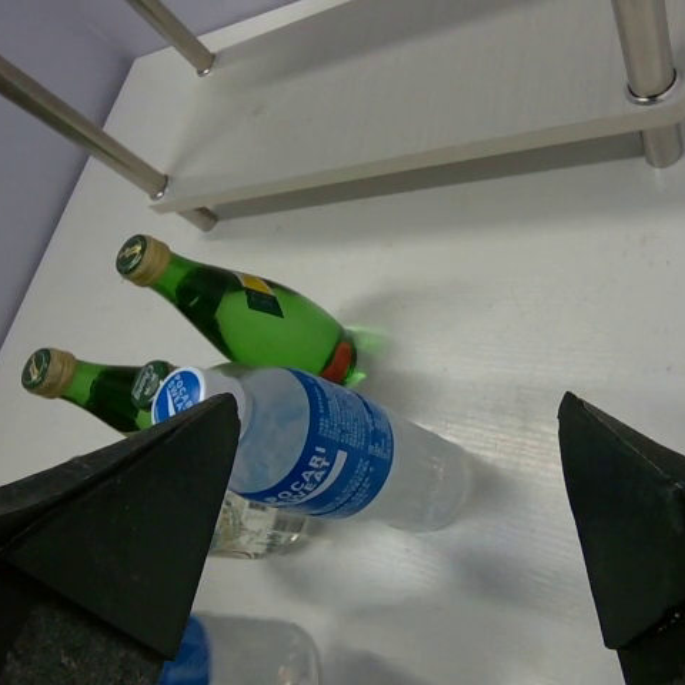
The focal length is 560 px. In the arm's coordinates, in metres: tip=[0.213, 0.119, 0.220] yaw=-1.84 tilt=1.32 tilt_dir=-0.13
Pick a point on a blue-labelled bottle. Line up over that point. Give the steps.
Blue-labelled bottle: pixel (323, 453)
Spot straight below the gripper: (592, 503)
Gap right in the picture ≈ -0.076 m
Gap up in the picture ≈ 0.008 m
Picture right, in the arm's axes = (cos(yaw), sin(yaw)) = (cos(-1.84), sin(-1.84)) = (-0.266, -0.964)
Picture up, in the arm's axes = (-sin(yaw), cos(yaw)) = (0.964, -0.266)
Move = gap right · picture right + gap up · picture up = -0.076 · (-0.266, -0.964) + 0.008 · (0.964, -0.266) = (0.028, 0.071) m
New position = tip + move = (0.213, 0.119) + (0.028, 0.071) = (0.241, 0.190) m
Length of the move = √(0.028² + 0.071²) = 0.076 m
Lined up before the move (within 0.02 m)? 0.076 ≥ 0.02, so no
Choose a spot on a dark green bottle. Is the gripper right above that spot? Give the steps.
Dark green bottle: pixel (259, 321)
Spot straight below the gripper: (592, 503)
Gap right in the picture ≈ -0.170 m
Gap up in the picture ≈ 0.108 m
Picture right, in the arm's axes = (cos(yaw), sin(yaw)) = (cos(-1.84), sin(-1.84)) = (-0.266, -0.964)
Picture up, in the arm's axes = (-sin(yaw), cos(yaw)) = (0.964, -0.266)
Move = gap right · picture right + gap up · picture up = -0.170 · (-0.266, -0.964) + 0.108 · (0.964, -0.266) = (0.149, 0.135) m
New position = tip + move = (0.213, 0.119) + (0.149, 0.135) = (0.362, 0.254) m
Length of the move = √(0.149² + 0.135²) = 0.201 m
Lined up (within 0.02 m)? 0.201 ≥ 0.02, so no
